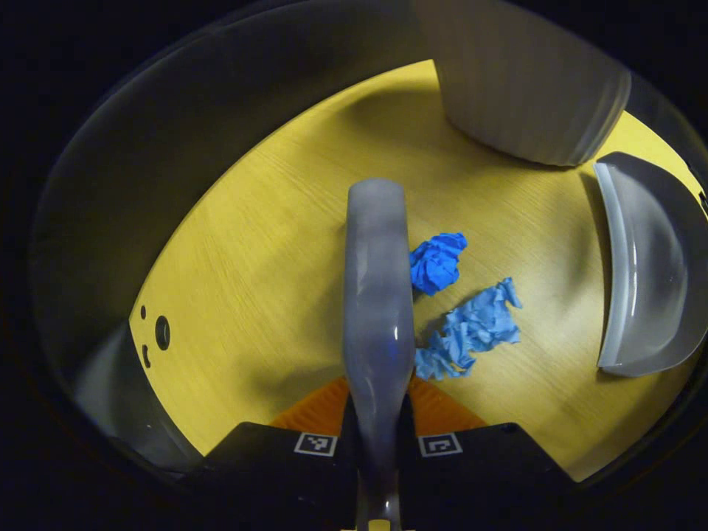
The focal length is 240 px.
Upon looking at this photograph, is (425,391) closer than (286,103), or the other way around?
(425,391)

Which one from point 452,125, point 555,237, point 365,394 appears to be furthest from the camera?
point 452,125

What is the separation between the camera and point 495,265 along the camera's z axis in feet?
0.451

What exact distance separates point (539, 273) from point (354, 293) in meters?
0.127

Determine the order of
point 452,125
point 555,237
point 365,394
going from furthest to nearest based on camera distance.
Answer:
point 452,125 → point 555,237 → point 365,394

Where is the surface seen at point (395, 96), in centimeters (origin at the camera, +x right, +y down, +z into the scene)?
(4.7, -25.8, 23.5)

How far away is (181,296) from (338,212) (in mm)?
222

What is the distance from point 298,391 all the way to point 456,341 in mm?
121

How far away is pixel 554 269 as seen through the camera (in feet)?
0.397

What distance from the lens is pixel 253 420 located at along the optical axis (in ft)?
0.502

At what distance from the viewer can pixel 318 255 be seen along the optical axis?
18.2 centimetres

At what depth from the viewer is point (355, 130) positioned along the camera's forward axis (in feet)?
0.739

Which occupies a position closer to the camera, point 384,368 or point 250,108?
point 384,368

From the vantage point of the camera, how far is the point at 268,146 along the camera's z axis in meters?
0.265

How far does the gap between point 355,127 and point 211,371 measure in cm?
33.3

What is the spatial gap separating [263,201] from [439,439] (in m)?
0.255

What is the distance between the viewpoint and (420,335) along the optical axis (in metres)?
0.140

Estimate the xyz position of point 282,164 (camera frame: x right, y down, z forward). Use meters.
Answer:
(-0.085, -0.131, 0.240)

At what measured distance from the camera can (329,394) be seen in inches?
4.35

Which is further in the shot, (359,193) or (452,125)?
(452,125)

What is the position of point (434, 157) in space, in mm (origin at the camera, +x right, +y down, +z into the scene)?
(68, -110, 181)

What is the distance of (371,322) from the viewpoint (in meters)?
0.100

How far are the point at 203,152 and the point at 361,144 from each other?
195 mm
